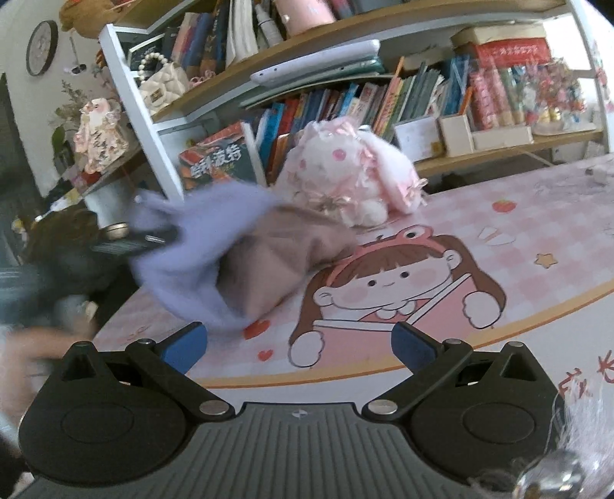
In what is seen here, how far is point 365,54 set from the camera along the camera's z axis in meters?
0.35

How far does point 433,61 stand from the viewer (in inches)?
16.89

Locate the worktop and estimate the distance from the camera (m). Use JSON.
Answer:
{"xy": [537, 238], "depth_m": 0.232}

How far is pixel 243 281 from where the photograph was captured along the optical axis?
0.31 m

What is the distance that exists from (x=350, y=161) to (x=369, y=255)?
0.14 m

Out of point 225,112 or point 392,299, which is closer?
point 392,299

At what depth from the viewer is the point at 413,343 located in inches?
4.00

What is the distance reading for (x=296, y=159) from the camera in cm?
42.8

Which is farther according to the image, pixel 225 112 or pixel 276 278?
pixel 225 112

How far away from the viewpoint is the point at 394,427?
0.05 metres

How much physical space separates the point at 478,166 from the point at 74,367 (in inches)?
23.26

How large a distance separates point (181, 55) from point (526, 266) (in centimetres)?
67.7

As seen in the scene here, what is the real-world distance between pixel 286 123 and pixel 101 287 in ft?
1.83

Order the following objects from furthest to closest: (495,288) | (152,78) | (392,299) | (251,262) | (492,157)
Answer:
(152,78), (492,157), (251,262), (392,299), (495,288)

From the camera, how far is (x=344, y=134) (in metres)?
0.38

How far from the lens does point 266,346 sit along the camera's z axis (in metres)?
0.28

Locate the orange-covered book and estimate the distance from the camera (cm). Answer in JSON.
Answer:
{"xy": [217, 163], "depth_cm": 48.8}

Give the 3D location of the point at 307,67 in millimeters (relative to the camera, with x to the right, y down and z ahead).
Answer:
(14, -296, 378)

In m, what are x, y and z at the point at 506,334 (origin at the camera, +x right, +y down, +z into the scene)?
(0.158, 0.059, 0.169)
